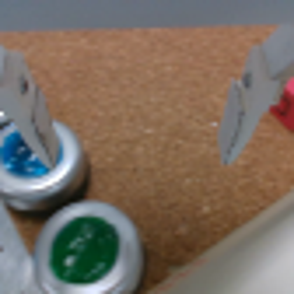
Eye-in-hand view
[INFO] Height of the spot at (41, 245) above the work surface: 36 mm
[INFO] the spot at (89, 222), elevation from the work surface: 44 mm
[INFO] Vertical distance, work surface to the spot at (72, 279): 39 mm
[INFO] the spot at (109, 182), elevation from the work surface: 0 mm
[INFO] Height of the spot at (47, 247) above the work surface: 37 mm
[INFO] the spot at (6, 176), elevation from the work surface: 40 mm
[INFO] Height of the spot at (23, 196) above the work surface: 35 mm
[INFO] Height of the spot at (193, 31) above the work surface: 0 mm
